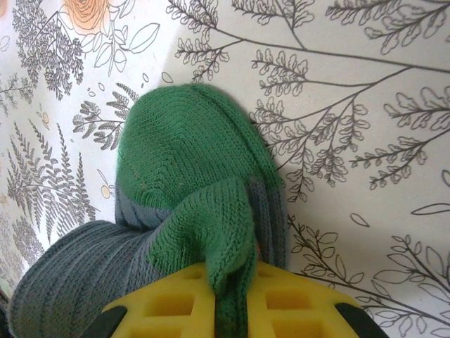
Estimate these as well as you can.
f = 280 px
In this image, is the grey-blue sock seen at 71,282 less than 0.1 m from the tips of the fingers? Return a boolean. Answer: true
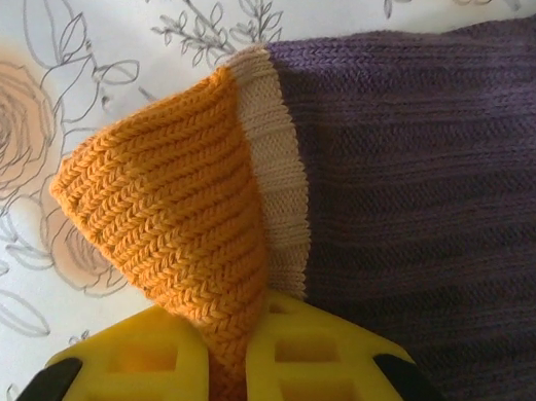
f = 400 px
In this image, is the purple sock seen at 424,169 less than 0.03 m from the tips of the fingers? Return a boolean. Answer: false
